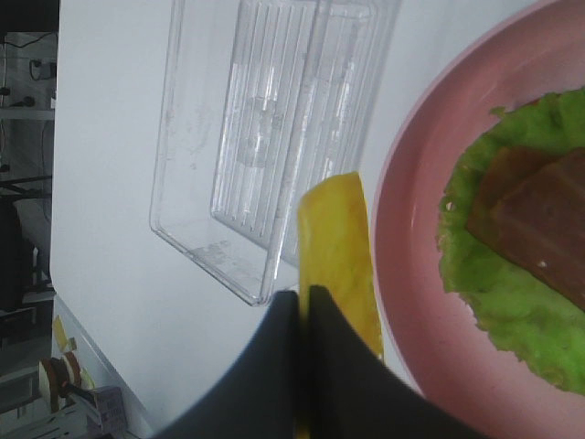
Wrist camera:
Quick one: depth of the spot at (x=338, y=53)? (Unit: centimeters)
27.7 cm
Quick one: depth of the spot at (x=524, y=85)? (Unit: centimeters)
20.0 cm
Quick one: depth of the spot at (x=218, y=23)? (Unit: centimeters)
35.0 cm
Quick one: depth of the spot at (x=524, y=287)? (Unit: centimeters)
18.6 cm
Quick one: depth of the spot at (x=409, y=256)? (Unit: centimeters)
23.3 cm
